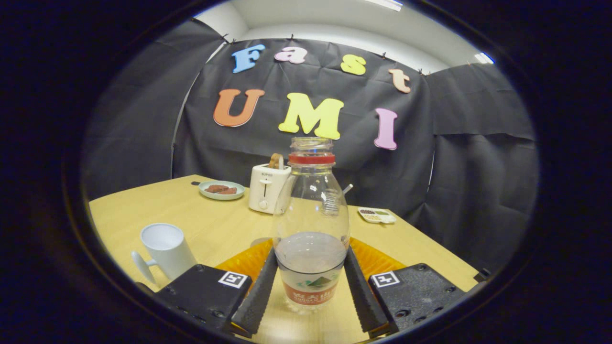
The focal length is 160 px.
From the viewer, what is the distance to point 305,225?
0.10m

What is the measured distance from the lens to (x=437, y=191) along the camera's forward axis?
810mm

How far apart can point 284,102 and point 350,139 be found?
455 mm

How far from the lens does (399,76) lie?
0.83 metres

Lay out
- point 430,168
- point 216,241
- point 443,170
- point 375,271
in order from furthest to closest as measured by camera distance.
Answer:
1. point 430,168
2. point 443,170
3. point 216,241
4. point 375,271

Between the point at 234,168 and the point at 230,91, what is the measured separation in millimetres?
592

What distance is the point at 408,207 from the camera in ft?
2.96

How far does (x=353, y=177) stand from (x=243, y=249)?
2.328ft

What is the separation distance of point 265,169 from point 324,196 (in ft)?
1.32

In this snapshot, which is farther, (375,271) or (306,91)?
(306,91)

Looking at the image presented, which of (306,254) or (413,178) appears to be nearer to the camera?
(306,254)

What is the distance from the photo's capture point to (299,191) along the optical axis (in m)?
0.10

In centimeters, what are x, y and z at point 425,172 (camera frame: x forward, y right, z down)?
(88.0, 80.1, -4.4)

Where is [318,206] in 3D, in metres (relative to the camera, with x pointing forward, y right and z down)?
(0.098, 0.005, 0.021)

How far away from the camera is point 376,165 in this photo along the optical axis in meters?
0.86

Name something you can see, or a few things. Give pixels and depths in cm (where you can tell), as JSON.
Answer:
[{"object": "bottle", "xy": [311, 224], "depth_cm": 9.6}, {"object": "small dish", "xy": [377, 216], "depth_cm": 59.1}, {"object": "plate", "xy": [221, 189], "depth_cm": 57.4}, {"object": "wooden table", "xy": [191, 210], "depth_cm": 36.7}, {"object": "white toaster", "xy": [267, 187], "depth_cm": 46.8}, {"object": "white cup", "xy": [165, 249]}]

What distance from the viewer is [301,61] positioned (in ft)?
2.58

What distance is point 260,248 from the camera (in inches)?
4.56
